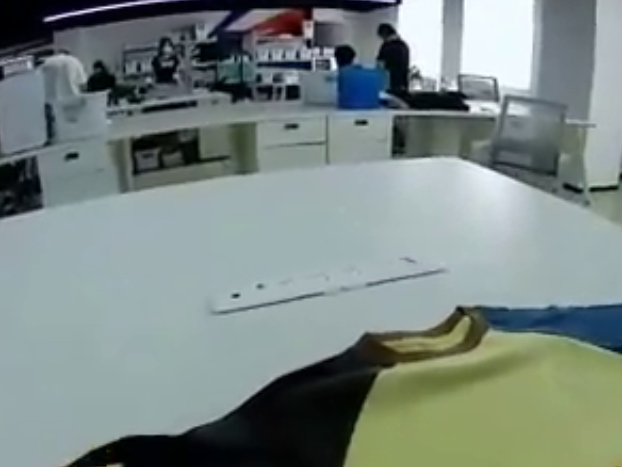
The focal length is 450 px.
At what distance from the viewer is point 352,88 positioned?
8.613ft

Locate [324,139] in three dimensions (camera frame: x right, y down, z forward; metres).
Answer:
(0.070, -0.525, 2.489)

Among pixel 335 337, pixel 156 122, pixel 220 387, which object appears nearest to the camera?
pixel 220 387

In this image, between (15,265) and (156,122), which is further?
(156,122)

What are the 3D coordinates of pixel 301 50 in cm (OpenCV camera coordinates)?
(-17.9, -249.3, 578.8)

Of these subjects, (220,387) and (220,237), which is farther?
(220,237)

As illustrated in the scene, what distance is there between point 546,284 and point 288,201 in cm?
50.2

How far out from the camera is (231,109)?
287.5 centimetres

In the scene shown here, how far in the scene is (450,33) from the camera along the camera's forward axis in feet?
19.149

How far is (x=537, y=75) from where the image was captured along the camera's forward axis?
4.080 m

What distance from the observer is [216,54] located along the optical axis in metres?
5.686

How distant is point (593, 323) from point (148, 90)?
5.670 m

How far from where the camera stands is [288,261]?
1.982 feet

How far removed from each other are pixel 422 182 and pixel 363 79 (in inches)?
71.88

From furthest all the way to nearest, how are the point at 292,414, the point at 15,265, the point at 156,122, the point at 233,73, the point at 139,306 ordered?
the point at 233,73, the point at 156,122, the point at 15,265, the point at 139,306, the point at 292,414

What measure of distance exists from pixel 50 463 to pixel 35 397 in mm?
96

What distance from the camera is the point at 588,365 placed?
0.344 metres

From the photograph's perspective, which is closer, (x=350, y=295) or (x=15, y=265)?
(x=350, y=295)

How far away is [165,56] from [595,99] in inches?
204.77

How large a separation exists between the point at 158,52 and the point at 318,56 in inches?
87.63

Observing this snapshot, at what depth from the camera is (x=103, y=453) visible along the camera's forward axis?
0.912 ft

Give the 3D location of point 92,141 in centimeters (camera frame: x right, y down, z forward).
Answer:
(-108.6, -47.4, 202.5)

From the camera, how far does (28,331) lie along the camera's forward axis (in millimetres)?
456
